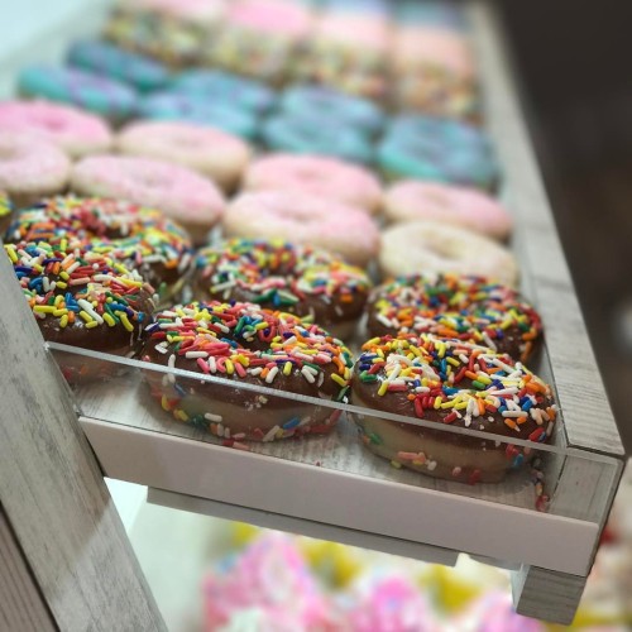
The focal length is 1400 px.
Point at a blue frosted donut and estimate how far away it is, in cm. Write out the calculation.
Position in the image: (439, 152)
Opposite edges: (382, 142), (497, 163)
Size in pixels = sqrt((497 - 382)^2 + (163 - 142)^2) = 117 px
Physical size: about 8.1 cm
Distance from the camera = focal length * physical size / size in pixels = 1400 * 8.1 / 117 = 96.9 cm
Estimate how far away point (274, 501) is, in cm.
60.8
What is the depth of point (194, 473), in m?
0.608
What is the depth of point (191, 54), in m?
1.110
